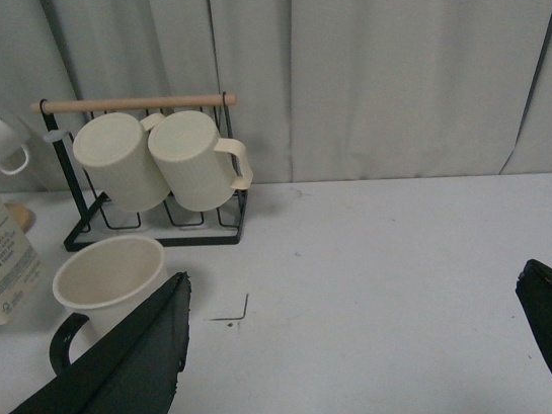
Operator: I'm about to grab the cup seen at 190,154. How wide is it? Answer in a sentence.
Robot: I'd put it at 3.1 inches.
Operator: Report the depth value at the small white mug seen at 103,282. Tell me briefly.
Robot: About 15.6 inches.
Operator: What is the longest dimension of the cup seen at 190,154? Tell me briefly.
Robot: around 4.5 inches
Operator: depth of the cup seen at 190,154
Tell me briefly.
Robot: Maybe 16.4 inches.
